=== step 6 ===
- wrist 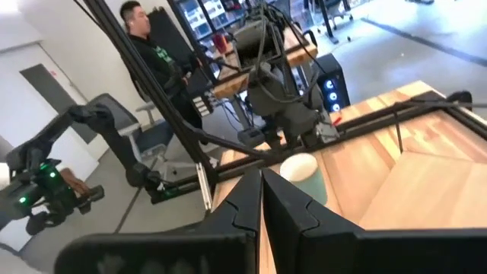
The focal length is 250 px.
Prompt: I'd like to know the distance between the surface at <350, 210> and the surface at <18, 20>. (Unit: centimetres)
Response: 532

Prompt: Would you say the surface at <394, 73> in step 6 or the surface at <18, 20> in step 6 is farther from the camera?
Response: surface at <18, 20> in step 6

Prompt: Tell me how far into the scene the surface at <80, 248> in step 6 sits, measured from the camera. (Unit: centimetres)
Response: 3

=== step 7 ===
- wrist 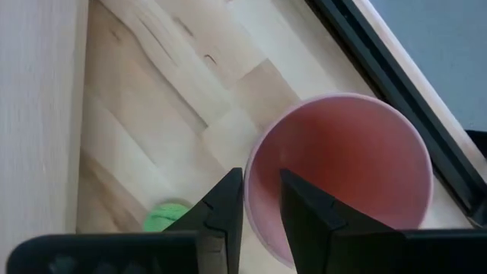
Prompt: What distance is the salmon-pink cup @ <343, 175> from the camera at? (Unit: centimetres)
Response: 15

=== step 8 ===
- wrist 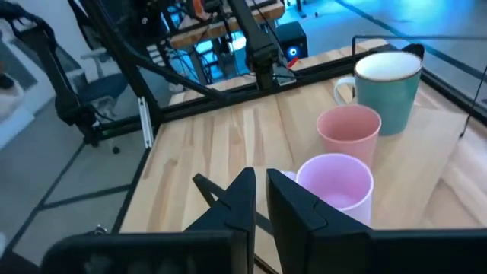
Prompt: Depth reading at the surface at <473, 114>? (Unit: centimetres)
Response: 46

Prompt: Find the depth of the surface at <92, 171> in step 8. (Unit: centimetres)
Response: 225

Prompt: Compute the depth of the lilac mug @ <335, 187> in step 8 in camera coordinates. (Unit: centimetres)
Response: 35

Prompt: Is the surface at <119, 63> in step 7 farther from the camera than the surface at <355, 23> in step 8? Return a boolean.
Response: false

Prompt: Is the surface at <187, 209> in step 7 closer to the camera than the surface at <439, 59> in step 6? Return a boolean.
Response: true

